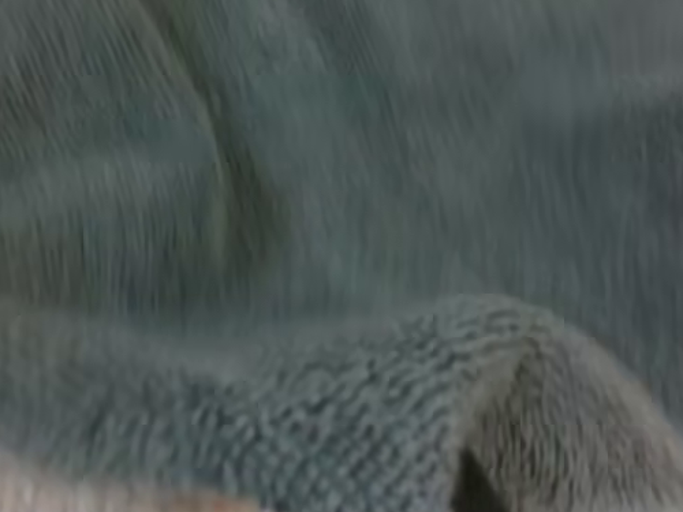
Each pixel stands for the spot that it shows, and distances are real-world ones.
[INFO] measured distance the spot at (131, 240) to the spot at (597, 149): 85 millimeters
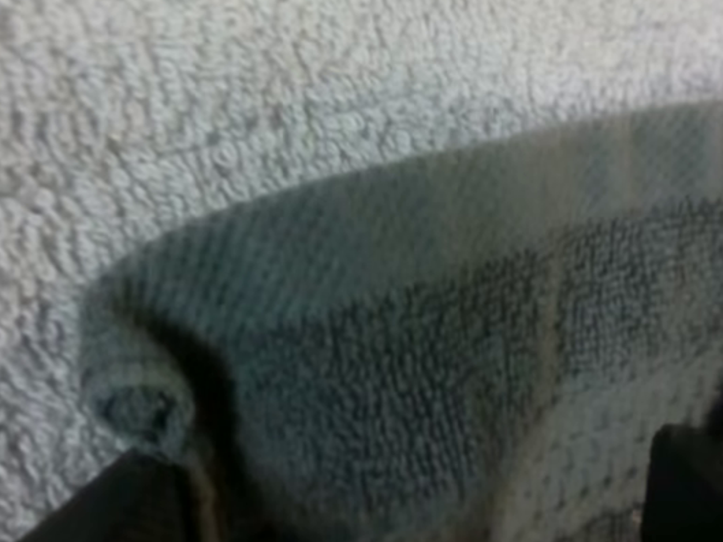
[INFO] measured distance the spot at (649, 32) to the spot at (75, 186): 101 millimeters
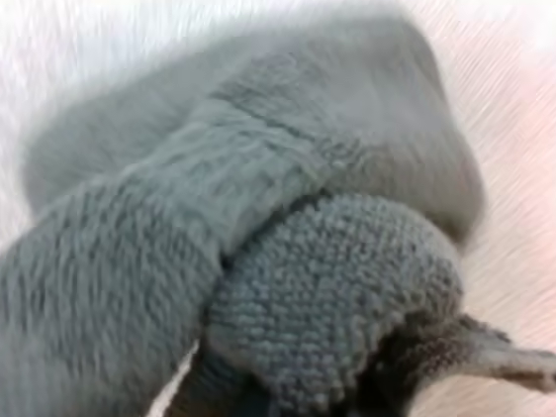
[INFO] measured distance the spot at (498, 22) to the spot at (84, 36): 226 millimeters
